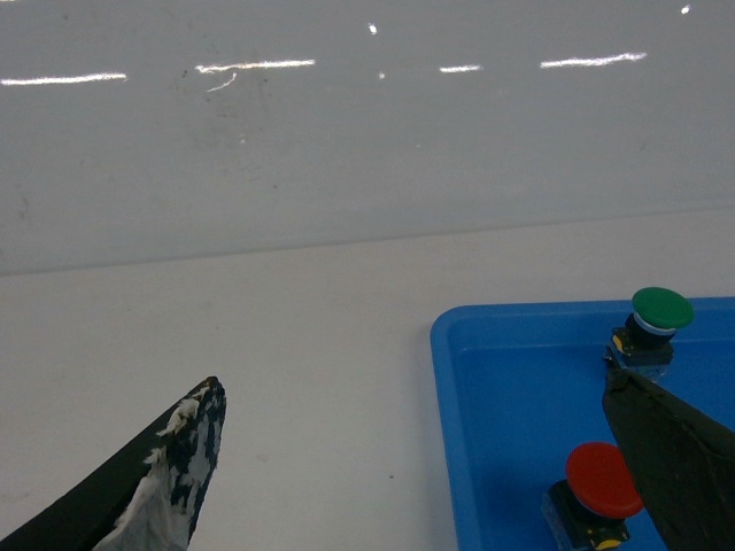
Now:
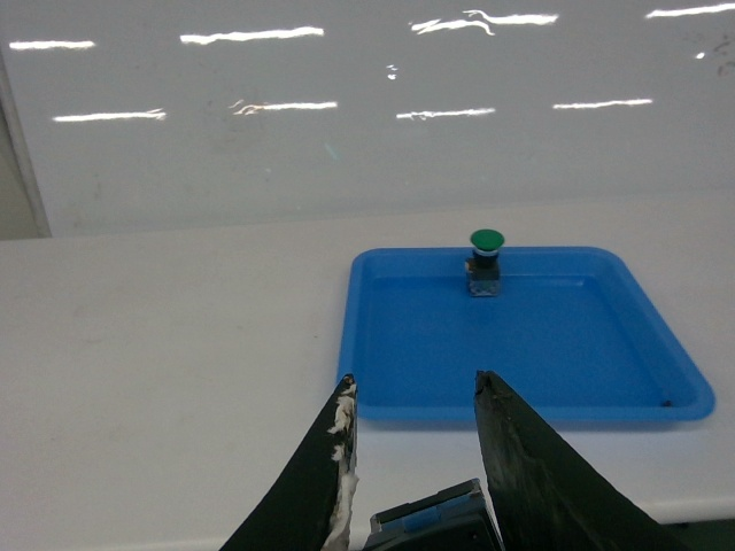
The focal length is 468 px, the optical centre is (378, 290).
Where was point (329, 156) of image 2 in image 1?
[363, 151]
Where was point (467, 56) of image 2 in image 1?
out of view
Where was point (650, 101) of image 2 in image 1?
out of view
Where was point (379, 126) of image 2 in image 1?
[437, 106]
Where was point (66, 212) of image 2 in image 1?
out of view
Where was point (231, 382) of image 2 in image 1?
out of view
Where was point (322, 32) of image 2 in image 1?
out of view
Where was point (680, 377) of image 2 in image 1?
out of view
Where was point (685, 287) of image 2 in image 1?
out of view
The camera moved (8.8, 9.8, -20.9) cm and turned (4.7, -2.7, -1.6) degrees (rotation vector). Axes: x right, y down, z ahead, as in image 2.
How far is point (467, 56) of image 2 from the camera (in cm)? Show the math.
Match in image 1: out of view, so can't triangulate
Estimated depth ≈ 67.3 cm
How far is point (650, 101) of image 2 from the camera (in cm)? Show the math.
Match in image 1: out of view, so can't triangulate
Estimated depth ≈ 71.3 cm
